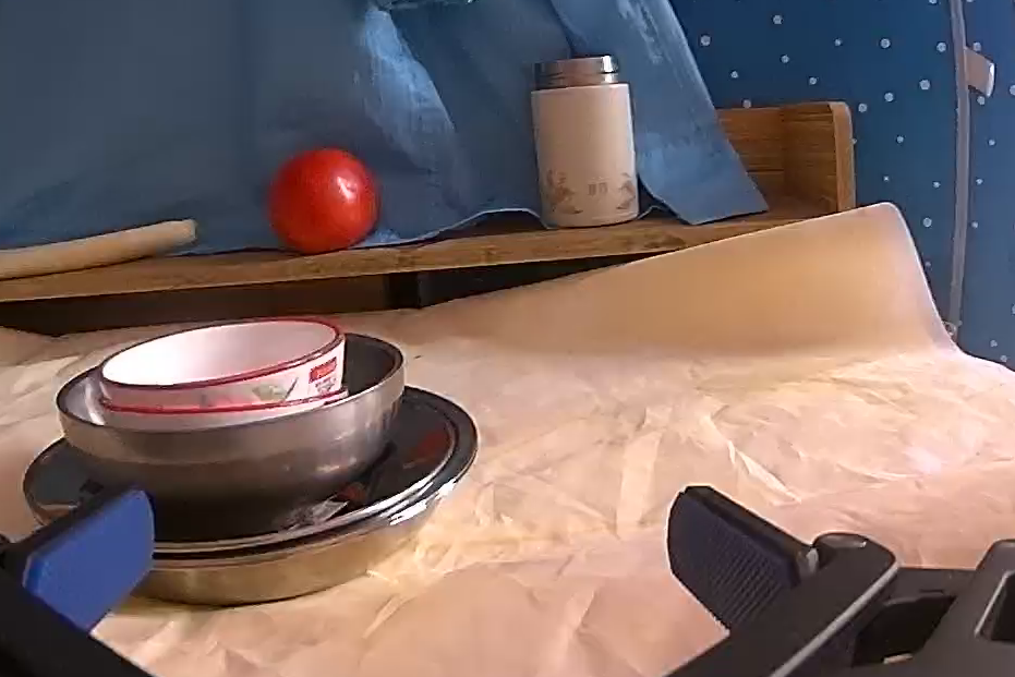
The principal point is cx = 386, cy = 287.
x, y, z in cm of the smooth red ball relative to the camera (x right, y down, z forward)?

(-5.3, -5.9, 50.4)

